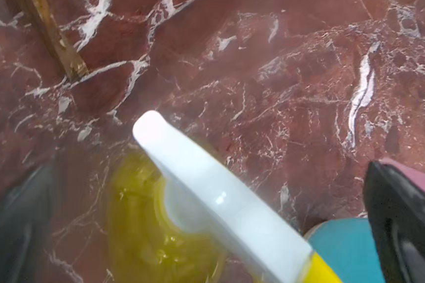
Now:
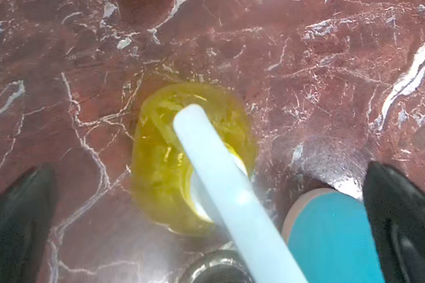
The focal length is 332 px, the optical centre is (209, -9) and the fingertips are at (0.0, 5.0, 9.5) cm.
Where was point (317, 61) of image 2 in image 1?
[277, 97]
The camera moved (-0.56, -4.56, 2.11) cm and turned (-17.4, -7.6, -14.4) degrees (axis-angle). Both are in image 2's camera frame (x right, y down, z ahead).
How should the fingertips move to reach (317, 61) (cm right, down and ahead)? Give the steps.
Same point in image 1: (277, 97)
Lens distortion: small
With the camera's turn undone = (277, 97) rotated by (17.4, 7.6, 14.4) degrees = (303, 14)
Shift in y = 14 - 61 = -47 px
Pixels from centre = 14 - (-9) = 23 px
Depth = (focal length * move down - pixels from centre * move ahead) / shift = (332 * (-4.56) - 23 * 2.11) / (-47) = (-1513.92 - 48.53) / (-47) = -1562.45 / (-47) = 33.2 cm
Right of the camera ~ 10.8 cm
Down from the camera ~ 6.6 cm
From the fingertips = (right, down, depth) - fingertips = (10.8, 6.6, 33.2) - (0.0, 5.0, 9.5) = (10.8, 1.6, 23.7) cm
Between the fingers? no
